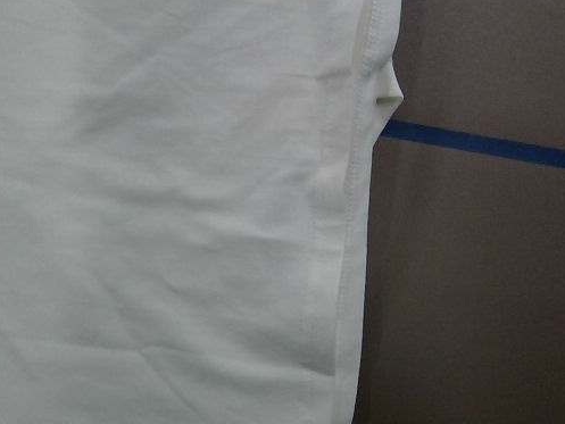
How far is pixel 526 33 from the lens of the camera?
28.7 centimetres

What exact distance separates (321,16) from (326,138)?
0.066m

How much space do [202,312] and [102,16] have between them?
0.178 m

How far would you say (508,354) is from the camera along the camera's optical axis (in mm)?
294

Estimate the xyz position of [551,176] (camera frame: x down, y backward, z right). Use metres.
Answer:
(-0.019, -0.289, 0.148)

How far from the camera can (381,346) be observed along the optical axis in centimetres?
29.9

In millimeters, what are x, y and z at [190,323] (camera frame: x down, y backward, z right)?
(64, -301, -53)

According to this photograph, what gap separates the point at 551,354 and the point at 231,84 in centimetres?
23.3

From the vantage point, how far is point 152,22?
295 millimetres

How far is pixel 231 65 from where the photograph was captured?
291 mm

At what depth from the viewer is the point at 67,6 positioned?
29.9 cm

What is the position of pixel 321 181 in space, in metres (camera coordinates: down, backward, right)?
(-0.017, -0.293, 0.022)

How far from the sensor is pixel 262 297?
0.297 m

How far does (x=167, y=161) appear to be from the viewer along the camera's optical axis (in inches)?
11.75

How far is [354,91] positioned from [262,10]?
0.068m

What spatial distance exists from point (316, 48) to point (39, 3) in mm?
162

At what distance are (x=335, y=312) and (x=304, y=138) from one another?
0.325 ft

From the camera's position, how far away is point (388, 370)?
0.299 metres
